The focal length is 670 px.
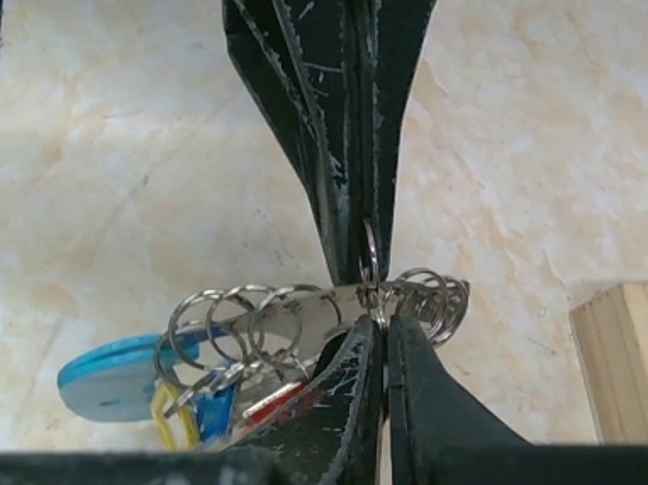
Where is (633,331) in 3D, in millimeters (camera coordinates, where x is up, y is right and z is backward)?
(-47, 164, -336)

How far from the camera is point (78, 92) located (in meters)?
0.36

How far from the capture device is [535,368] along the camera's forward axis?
1.209 ft

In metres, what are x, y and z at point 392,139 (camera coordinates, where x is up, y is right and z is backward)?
(0.023, 0.015, -0.147)

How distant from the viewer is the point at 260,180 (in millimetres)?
371

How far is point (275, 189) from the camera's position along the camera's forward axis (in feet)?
1.22

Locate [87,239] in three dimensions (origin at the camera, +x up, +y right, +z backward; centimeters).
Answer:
(0.1, -11.2, -33.3)

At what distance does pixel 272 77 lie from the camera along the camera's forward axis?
0.18 meters

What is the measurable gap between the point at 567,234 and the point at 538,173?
1.81 inches

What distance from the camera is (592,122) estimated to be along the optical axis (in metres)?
0.47

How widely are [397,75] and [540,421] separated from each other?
0.897 feet

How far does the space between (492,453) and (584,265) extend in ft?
1.33

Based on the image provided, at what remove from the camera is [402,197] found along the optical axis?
39.3cm

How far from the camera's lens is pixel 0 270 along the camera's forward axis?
31.7cm

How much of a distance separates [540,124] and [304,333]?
1.115 feet

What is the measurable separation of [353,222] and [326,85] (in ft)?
0.11

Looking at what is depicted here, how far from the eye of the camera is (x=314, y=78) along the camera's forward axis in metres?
0.14

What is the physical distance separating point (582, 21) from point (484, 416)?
1.656 ft

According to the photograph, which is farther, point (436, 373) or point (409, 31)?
point (409, 31)

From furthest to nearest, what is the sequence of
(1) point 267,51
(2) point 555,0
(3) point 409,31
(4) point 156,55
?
(2) point 555,0
(4) point 156,55
(1) point 267,51
(3) point 409,31

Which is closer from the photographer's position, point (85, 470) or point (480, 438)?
point (85, 470)

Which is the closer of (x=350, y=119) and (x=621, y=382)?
(x=350, y=119)

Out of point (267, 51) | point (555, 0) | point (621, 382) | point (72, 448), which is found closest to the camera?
point (267, 51)
